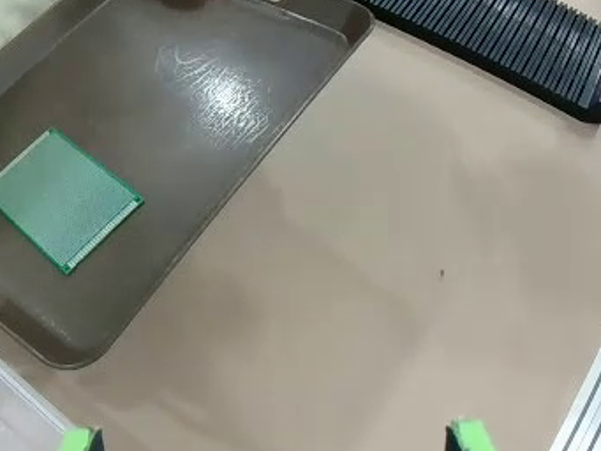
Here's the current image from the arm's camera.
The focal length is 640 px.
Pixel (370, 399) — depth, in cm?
About 57.8 centimetres
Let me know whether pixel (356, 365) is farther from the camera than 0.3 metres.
Yes
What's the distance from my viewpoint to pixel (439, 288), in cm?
About 63.4 centimetres
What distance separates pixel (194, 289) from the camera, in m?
About 0.624 metres
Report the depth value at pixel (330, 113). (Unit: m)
About 0.733 metres
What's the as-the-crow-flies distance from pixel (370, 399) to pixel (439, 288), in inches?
About 5.4 inches
